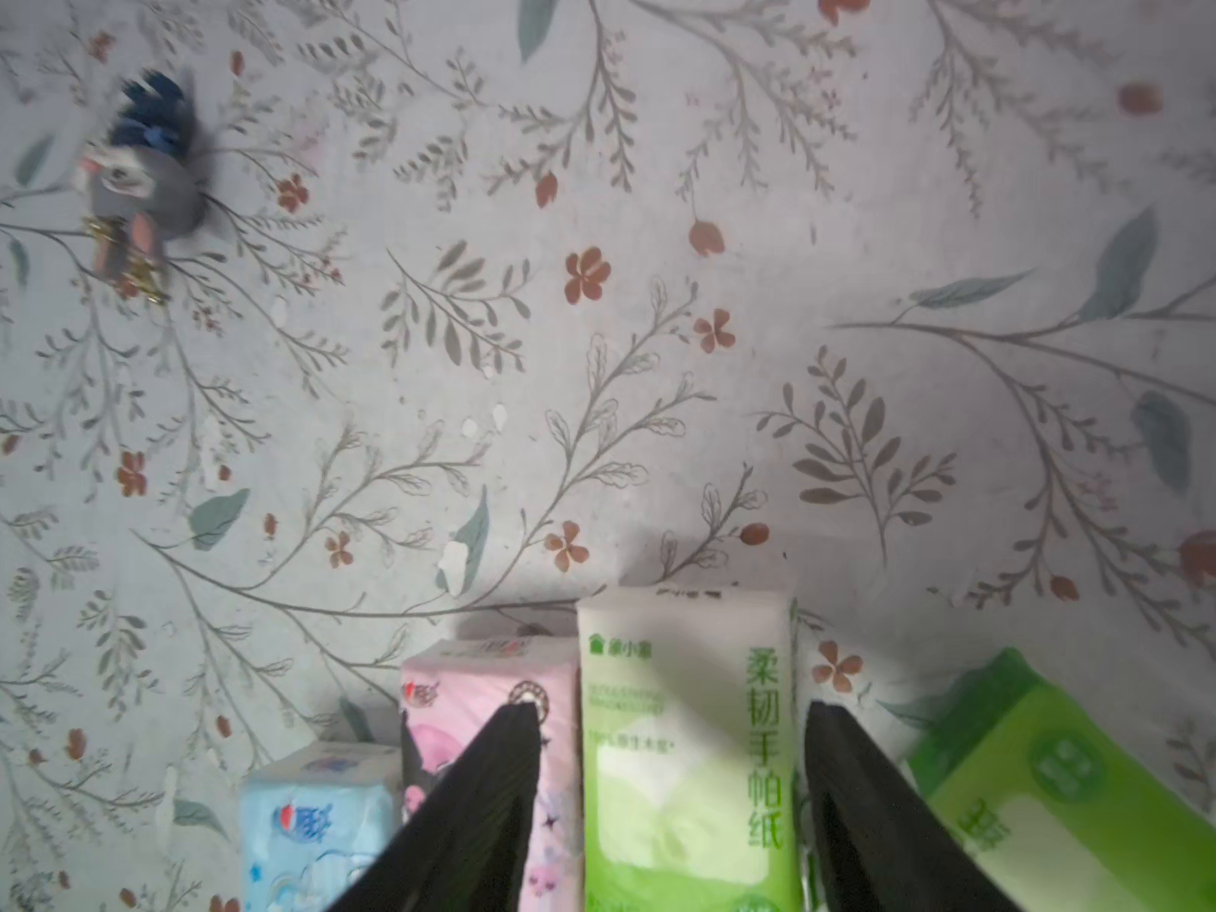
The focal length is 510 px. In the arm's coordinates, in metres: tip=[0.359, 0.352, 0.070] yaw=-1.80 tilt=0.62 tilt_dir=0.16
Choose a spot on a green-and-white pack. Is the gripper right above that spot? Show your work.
Green-and-white pack: pixel (688, 749)
Going straight down, the gripper lands at: (699, 694)
Offset right in the image ≈ -0.002 m
Offset up in the image ≈ -0.012 m
Image right, in the arm's axes = (cos(yaw), sin(yaw)) = (cos(-1.80), sin(-1.80)) = (-0.227, -0.974)
Image up, in the arm's axes = (-sin(yaw), cos(yaw)) = (0.974, -0.227)
Move = offset right × image right + offset up × image up = -0.002 × (-0.227, -0.974) + (-0.012) × (0.974, -0.227) = (-0.011, 0.005) m
Goal = tip + move = (0.359, 0.352) + (-0.011, 0.005) = (0.348, 0.357) m
Length of the move = √((-0.011)² + 0.005²) = 0.012 m
Lined up (within 0.02 m)? 0.012 < 0.02, so yes
